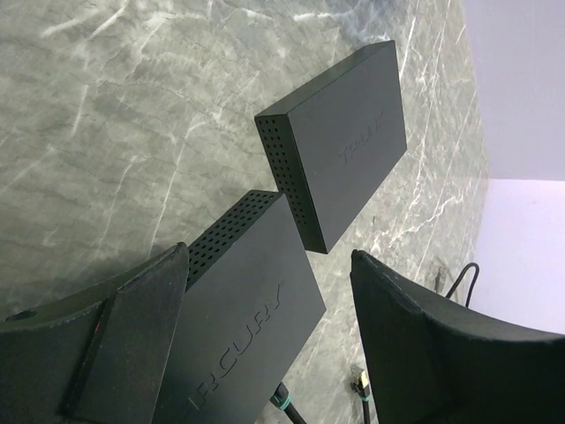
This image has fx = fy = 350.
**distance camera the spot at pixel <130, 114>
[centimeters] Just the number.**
14.4

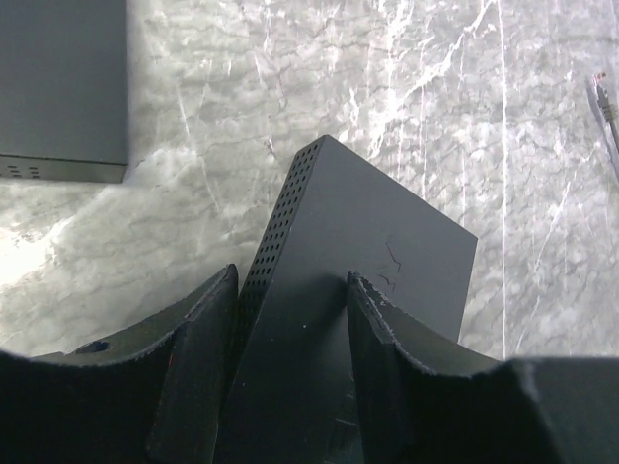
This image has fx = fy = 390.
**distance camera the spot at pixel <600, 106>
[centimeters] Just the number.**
35.2

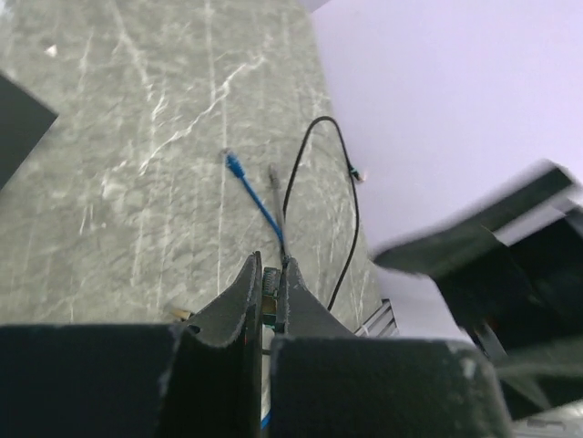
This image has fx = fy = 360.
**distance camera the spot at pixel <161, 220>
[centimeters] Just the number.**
36.6

